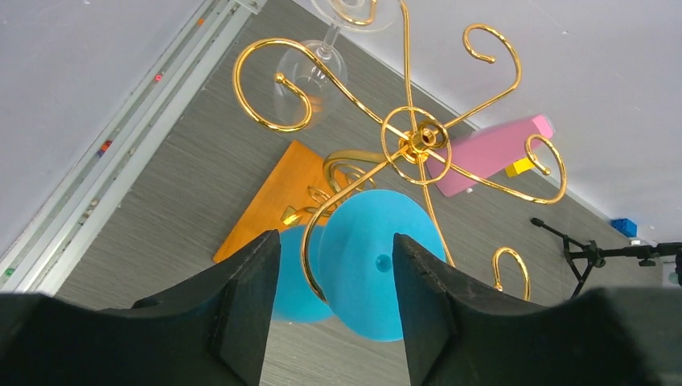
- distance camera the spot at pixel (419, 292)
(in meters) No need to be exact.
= 0.10
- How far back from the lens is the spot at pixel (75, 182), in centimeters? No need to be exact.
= 45
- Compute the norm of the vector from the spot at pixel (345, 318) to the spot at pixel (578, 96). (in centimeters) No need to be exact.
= 63
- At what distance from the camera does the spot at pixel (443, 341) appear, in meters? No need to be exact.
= 0.07
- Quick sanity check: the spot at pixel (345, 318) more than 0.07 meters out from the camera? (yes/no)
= Yes
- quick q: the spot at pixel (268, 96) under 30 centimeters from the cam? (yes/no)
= No
